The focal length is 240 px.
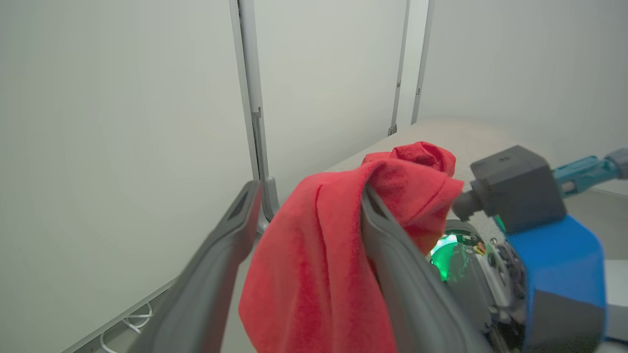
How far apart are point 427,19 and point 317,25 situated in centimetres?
79.3

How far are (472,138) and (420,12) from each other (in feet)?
2.862

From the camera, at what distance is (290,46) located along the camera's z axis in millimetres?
797

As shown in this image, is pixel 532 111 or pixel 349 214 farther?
pixel 532 111

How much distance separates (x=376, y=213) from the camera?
8.3 centimetres

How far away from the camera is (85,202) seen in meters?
0.479

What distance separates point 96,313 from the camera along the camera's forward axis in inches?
21.28

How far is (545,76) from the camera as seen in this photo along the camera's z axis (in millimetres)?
1015

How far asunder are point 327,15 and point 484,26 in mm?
812

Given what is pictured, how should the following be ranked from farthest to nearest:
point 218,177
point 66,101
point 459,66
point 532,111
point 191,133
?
point 459,66, point 532,111, point 218,177, point 191,133, point 66,101

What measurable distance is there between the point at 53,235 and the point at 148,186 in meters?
0.193

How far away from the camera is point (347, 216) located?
91mm

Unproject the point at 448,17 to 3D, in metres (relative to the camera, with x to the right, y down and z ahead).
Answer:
(0.696, -0.786, 1.210)

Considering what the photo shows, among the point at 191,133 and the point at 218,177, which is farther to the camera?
the point at 218,177

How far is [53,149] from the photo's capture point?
42.1cm

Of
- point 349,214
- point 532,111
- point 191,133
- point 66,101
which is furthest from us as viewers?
point 532,111

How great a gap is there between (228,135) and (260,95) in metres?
0.165

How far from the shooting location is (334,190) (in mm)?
99

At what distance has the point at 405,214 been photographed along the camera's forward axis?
0.098 m

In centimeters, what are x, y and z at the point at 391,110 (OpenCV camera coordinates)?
(49.9, -37.8, 152.7)

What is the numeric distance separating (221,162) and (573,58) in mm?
1445

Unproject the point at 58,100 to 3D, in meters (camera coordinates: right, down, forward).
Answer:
(-0.465, -0.126, 0.411)

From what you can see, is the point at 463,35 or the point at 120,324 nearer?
the point at 120,324
